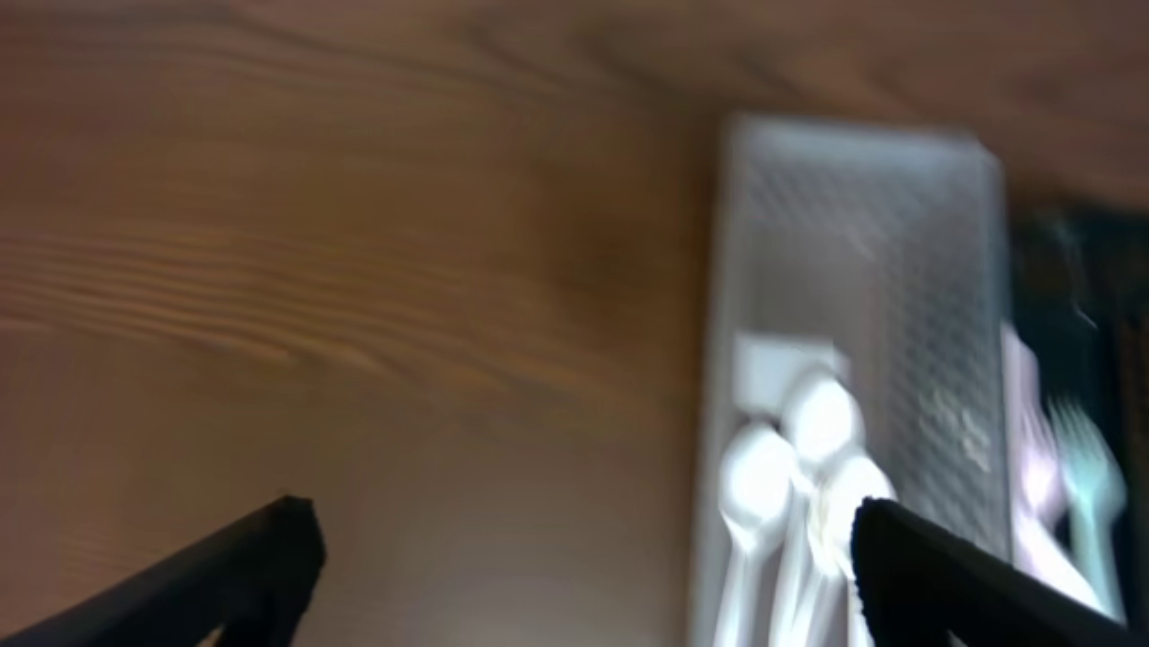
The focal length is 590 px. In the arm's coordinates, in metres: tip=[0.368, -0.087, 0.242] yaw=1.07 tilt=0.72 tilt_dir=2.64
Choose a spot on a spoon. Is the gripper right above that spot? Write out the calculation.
Spoon: at (760, 464)
Going straight down, the gripper lands at: (574, 497)
Gap right in the picture: about 0.108 m
Gap up in the picture: about 0.020 m
Picture right, in the arm's axes = (cos(yaw), sin(yaw)) = (cos(1.07), sin(1.07)) = (0.480, 0.877)
Picture up, in the arm's axes = (-sin(yaw), cos(yaw)) = (-0.877, 0.480)
Move = gap right * picture right + gap up * picture up = 0.108 * (0.480, 0.877) + 0.020 * (-0.877, 0.480) = (0.034, 0.104) m
Goal = tip + move = (0.368, -0.087) + (0.034, 0.104) = (0.402, 0.017) m
Distance to move = sqrt(0.034^2 + 0.104^2) = 0.109 m
Lined up (within 0.02 m)? 0.109 >= 0.02, so no
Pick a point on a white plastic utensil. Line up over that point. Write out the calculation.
White plastic utensil: at (828, 549)
Going straight down, the gripper lands at: (574, 497)
Gap right in the picture: about 0.143 m
Gap up in the picture: about -0.026 m
Picture right, in the arm's axes = (cos(yaw), sin(yaw)) = (cos(1.07), sin(1.07)) = (0.480, 0.877)
Picture up, in the arm's axes = (-sin(yaw), cos(yaw)) = (-0.877, 0.480)
Move = gap right * picture right + gap up * picture up = 0.143 * (0.480, 0.877) + (-0.026) * (-0.877, 0.480) = (0.091, 0.113) m
Goal = tip + move = (0.368, -0.087) + (0.091, 0.113) = (0.459, 0.026) m
Distance to move = sqrt(0.091^2 + 0.113^2) = 0.145 m
Already lined up (within 0.02 m)? 0.145 >= 0.02, so no
